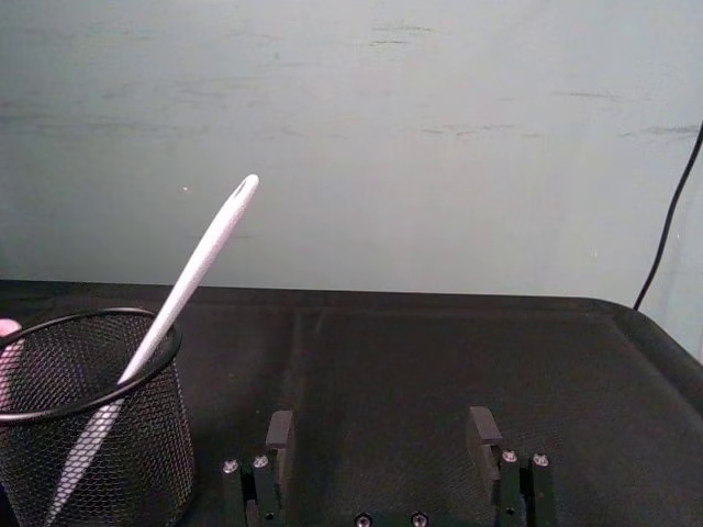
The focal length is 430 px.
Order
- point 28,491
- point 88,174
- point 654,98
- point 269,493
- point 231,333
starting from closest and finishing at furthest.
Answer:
point 269,493, point 28,491, point 231,333, point 654,98, point 88,174

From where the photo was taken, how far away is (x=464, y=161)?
0.714 m

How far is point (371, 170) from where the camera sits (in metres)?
0.729

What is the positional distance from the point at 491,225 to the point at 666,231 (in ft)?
0.850

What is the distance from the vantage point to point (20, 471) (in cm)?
17.1

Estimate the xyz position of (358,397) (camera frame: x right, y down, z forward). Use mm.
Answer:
(6, 102, 328)

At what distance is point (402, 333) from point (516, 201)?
0.442 meters

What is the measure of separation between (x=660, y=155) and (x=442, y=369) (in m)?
0.597

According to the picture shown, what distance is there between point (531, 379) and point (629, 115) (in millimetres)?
538

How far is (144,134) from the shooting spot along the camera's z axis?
73.0cm

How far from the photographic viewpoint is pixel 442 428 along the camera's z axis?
30.6cm

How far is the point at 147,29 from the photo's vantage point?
2.180ft

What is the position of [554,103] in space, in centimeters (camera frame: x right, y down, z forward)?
(31.7, -25.0, 67.0)

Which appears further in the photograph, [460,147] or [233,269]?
[233,269]

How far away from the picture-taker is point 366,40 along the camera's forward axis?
651 millimetres

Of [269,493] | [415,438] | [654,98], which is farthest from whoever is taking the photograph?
[654,98]

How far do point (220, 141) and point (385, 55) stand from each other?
0.990 feet

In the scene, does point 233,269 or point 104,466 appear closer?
point 104,466

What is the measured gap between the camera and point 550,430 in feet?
1.008

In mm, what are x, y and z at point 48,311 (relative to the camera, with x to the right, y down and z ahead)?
(-308, 48, 437)

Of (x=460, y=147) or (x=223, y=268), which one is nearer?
(x=460, y=147)

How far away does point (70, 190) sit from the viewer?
2.552 ft

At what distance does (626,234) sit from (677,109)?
20.7cm
